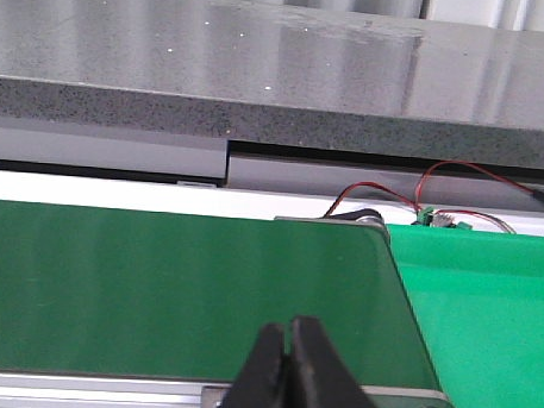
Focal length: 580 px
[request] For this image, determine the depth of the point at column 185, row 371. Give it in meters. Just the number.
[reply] 0.264
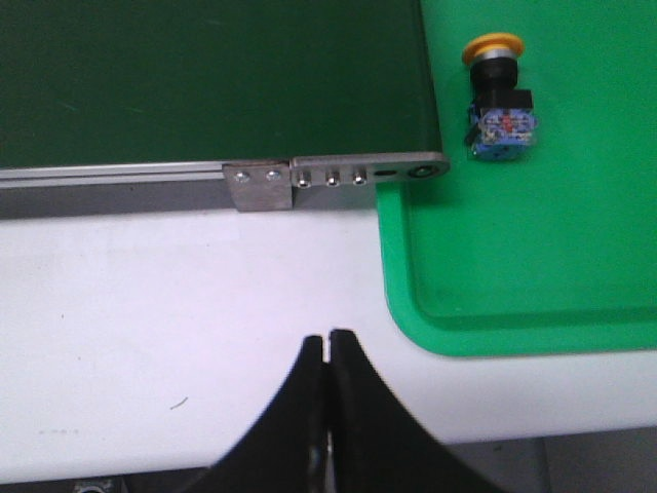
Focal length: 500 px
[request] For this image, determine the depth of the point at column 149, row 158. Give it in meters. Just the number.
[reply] 0.243
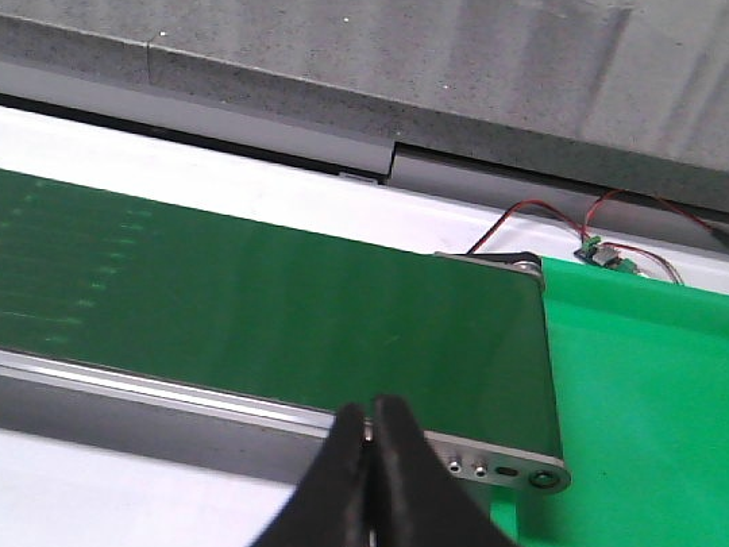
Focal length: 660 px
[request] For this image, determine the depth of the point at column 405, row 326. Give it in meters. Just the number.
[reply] 0.401
